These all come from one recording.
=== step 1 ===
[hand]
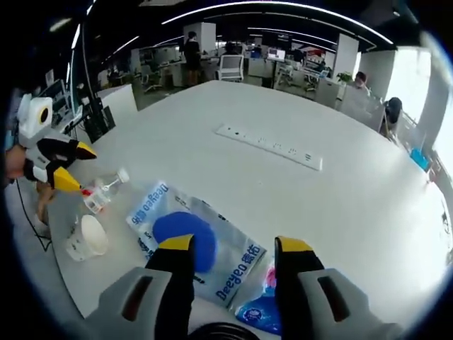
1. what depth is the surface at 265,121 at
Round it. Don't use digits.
forty-seven centimetres
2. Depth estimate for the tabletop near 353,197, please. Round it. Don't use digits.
twenty-six centimetres
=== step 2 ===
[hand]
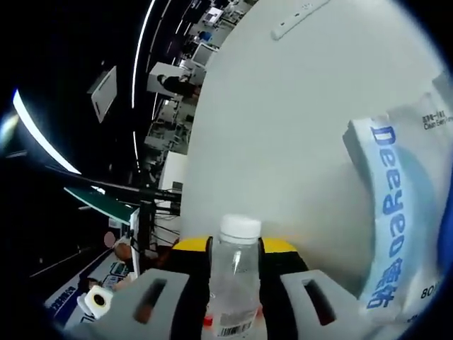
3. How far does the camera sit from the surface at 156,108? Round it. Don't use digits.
four hundred fifty-six centimetres
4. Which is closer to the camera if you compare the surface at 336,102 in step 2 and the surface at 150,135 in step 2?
the surface at 336,102 in step 2
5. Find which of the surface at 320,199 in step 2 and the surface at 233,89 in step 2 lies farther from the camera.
the surface at 233,89 in step 2
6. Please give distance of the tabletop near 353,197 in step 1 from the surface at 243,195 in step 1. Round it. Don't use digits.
twenty-six centimetres
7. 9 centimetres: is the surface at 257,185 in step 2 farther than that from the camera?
yes
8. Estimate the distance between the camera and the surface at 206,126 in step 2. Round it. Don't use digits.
thirty-eight centimetres
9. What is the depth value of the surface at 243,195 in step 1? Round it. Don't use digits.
twenty-six centimetres
